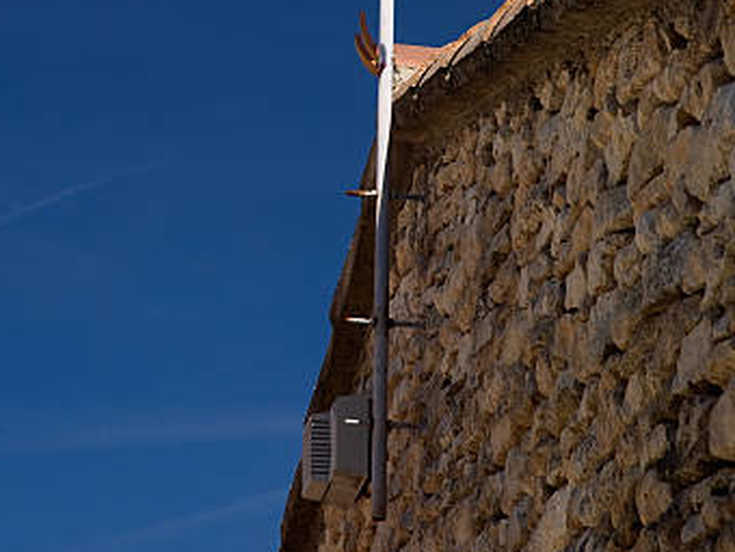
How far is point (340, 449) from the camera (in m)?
5.875
